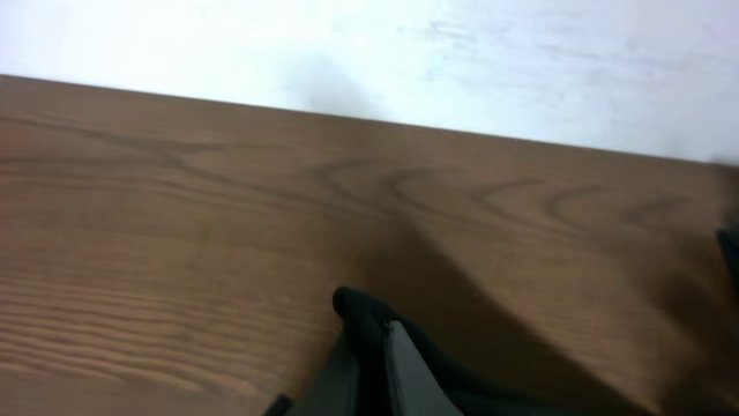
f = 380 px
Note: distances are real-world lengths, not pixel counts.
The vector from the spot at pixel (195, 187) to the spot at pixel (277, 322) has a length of 19.6 centimetres.
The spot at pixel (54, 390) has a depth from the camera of 33.3 centimetres.
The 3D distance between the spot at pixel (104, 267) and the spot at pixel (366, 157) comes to 31.9 centimetres.
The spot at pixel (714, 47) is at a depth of 38.8 centimetres.
